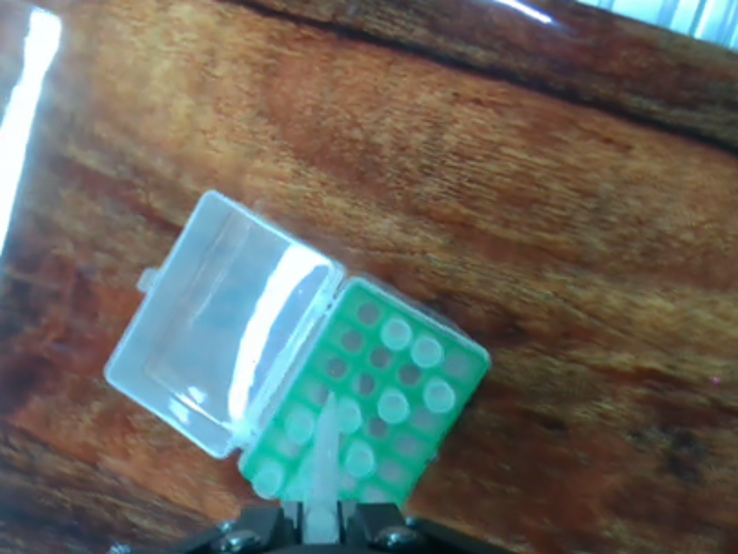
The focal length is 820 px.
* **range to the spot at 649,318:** 56.2 cm
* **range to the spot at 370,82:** 55.1 cm
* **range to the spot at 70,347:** 56.7 cm
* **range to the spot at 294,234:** 56.0 cm
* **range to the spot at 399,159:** 55.5 cm
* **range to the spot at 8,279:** 56.3 cm
